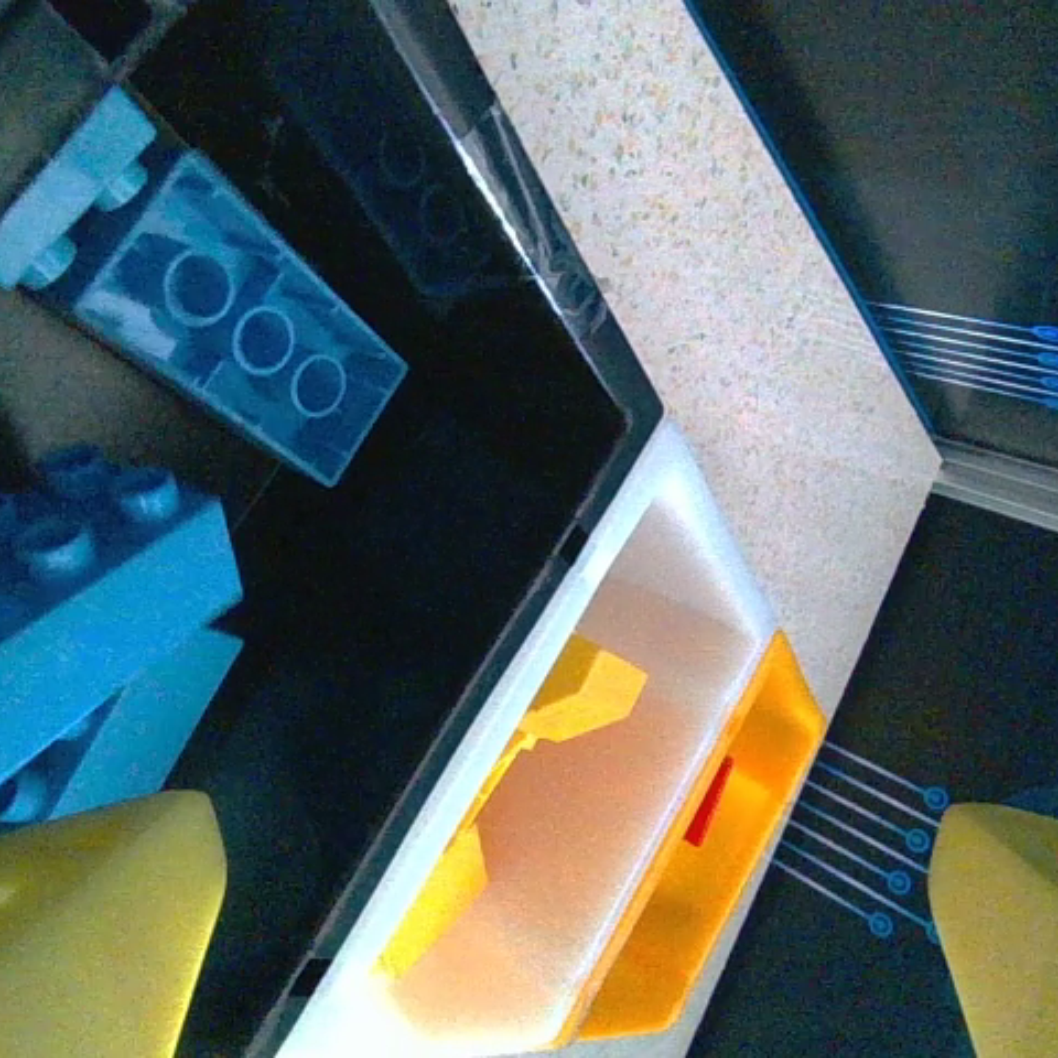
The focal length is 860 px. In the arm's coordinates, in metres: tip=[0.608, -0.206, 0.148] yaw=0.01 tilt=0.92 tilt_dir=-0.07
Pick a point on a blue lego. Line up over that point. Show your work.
Blue lego: at (181, 276)
Going straight down, the gripper lands at: (177, 591)
Gap right in the picture ≈ 0.023 m
Gap up in the picture ≈ 0.041 m
Picture right, in the arm's axes = (cos(yaw), sin(yaw)) = (cos(0.01), sin(0.01)) = (1.000, 0.010)
Picture up, in the arm's axes = (-sin(yaw), cos(yaw)) = (-0.010, 1.000)
Move = gap right * picture right + gap up * picture up = 0.023 * (1.000, 0.010) + 0.041 * (-0.010, 1.000) = (0.023, 0.041) m
Target = tip + move = (0.608, -0.206) + (0.023, 0.041) = (0.631, -0.165) m
Length of the move = sqrt(0.023^2 + 0.041^2) = 0.047 m
Lined up to begin with (within 0.02 m)? 0.047 >= 0.02, so no
